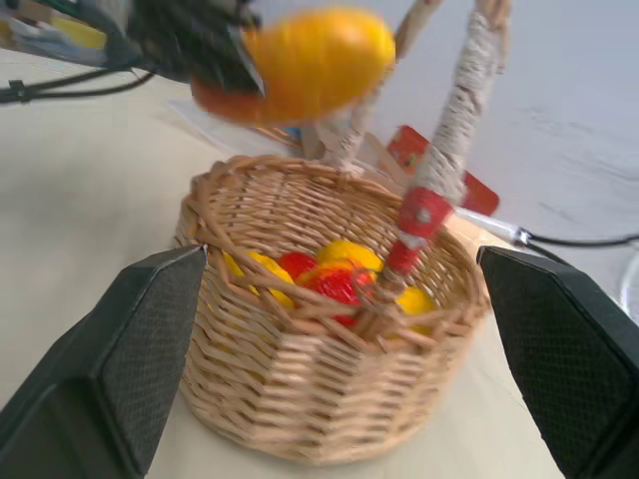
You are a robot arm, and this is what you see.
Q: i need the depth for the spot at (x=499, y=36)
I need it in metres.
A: 0.153 m
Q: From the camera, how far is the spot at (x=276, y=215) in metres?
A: 0.340 m
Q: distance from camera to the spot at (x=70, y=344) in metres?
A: 0.058 m
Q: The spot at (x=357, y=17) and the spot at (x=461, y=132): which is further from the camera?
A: the spot at (x=357, y=17)
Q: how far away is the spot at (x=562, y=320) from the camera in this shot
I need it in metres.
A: 0.068 m
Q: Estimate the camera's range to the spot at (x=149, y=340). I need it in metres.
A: 0.068 m
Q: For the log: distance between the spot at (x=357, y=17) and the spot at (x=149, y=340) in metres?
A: 0.184 m
